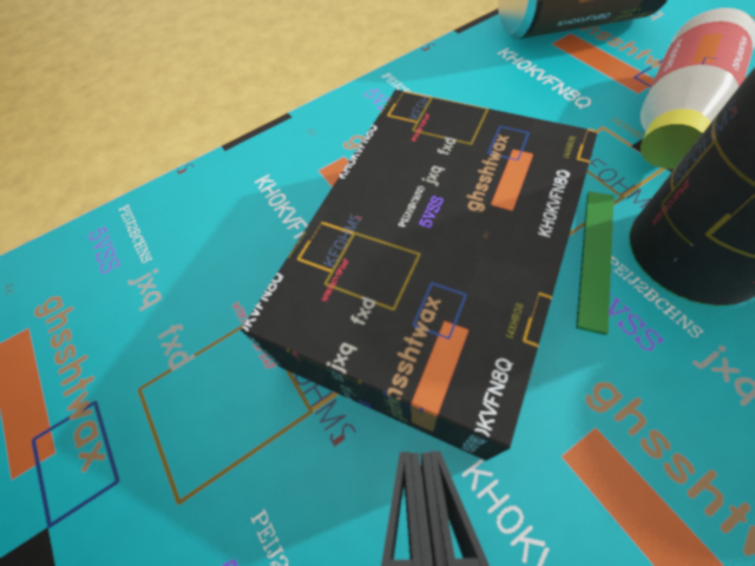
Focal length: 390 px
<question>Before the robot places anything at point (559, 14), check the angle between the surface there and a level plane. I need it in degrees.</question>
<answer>76</answer>
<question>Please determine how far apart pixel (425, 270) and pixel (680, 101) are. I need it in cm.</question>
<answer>18</answer>
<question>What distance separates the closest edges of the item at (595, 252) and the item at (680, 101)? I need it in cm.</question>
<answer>3</answer>
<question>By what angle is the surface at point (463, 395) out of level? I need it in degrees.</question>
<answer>0</answer>
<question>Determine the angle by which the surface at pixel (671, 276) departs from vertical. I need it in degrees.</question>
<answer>0</answer>
